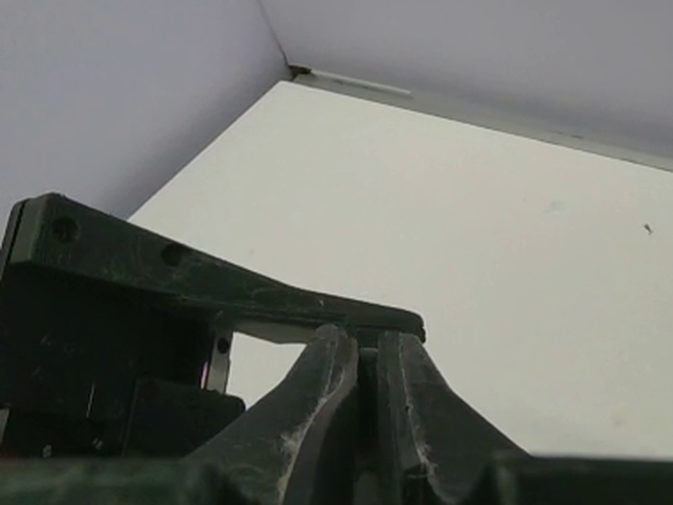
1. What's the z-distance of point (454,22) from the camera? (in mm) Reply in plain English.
In camera coordinates, point (454,22) has a depth of 681 mm.
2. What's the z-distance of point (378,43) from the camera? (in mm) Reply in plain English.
In camera coordinates, point (378,43) has a depth of 777 mm.
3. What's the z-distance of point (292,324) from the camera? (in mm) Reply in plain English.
In camera coordinates, point (292,324) has a depth of 216 mm.
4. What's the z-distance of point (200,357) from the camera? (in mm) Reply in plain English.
In camera coordinates, point (200,357) has a depth of 250 mm.
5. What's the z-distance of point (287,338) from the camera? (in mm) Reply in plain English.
In camera coordinates, point (287,338) has a depth of 236 mm.
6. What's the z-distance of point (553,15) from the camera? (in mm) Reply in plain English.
In camera coordinates, point (553,15) has a depth of 599 mm.
